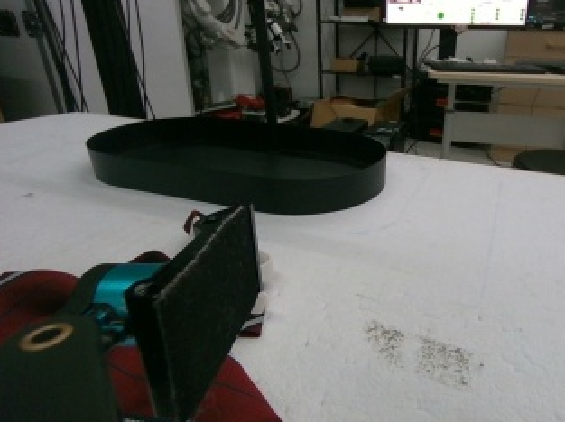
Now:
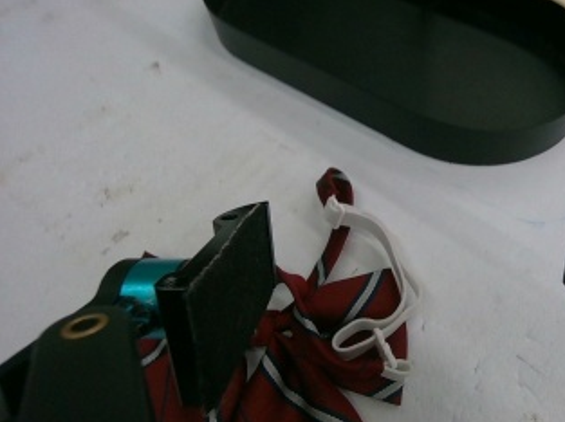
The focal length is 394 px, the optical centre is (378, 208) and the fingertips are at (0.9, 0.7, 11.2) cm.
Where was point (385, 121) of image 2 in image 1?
[241, 198]
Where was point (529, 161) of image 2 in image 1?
[353, 209]
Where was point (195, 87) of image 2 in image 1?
[70, 201]
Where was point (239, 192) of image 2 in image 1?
[108, 248]
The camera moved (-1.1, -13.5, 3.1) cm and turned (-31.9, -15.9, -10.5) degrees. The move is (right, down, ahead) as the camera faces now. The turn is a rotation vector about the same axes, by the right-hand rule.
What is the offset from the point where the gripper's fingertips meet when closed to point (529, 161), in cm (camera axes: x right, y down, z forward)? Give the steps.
In image 1: (353, 209)
Lens distortion: small
With the camera's turn undone = (353, 209) rotated by (31.9, 15.9, 10.5) degrees = (496, -34)
Parallax in y = -34 − 161 = -195 px
Pixels from centre = -34 − 208 = -242 px
Depth = (focal length × move down − pixels from centre × move ahead) ÷ parallax = (394 × (-13.5) − (-242) × 3.1) ÷ (-195) = (-5319 − (-750.2)) ÷ (-195) = -4568.8 ÷ (-195) = 23.4 cm
Right of the camera = (x − centre x) × depth ÷ focal length = (529 − 378) × 23.4 ÷ 394 = 9.0 cm
Down from the camera = (y − centre y) × depth ÷ focal length = (161 − 208) × 23.4 ÷ 394 = -2.8 cm
Offset = (right, down, depth) − fingertips = (9.0, -2.8, 23.4) − (0.9, 0.7, 11.2) = (8.1, -3.5, 12.2) cm
Would closing now pinch that exact spot? no
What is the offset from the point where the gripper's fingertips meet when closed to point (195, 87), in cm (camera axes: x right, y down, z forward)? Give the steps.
In image 1: (70, 201)
Lens distortion: small
With the camera's turn undone = (70, 201) rotated by (31.9, 15.9, 10.5) degrees = (203, -77)
Parallax in y = -77 − 87 = -164 px
Pixels from centre = -77 − 208 = -285 px
Depth = (focal length × move down − pixels from centre × move ahead) ÷ parallax = (394 × (-13.5) − (-285) × 3.1) ÷ (-164) = (-5319 − (-883.5)) ÷ (-164) = -4435.5 ÷ (-164) = 27.0 cm
Right of the camera = (x − centre x) × depth ÷ focal length = (195 − 378) × 27.0 ÷ 394 = -12.5 cm
Down from the camera = (y − centre y) × depth ÷ focal length = (87 − 208) × 27.0 ÷ 394 = -8.3 cm
Offset = (right, down, depth) − fingertips = (-12.5, -8.3, 27.0) − (0.9, 0.7, 11.2) = (-13.4, -9.0, 15.8) cm
Would closing now pinch that exact spot? no
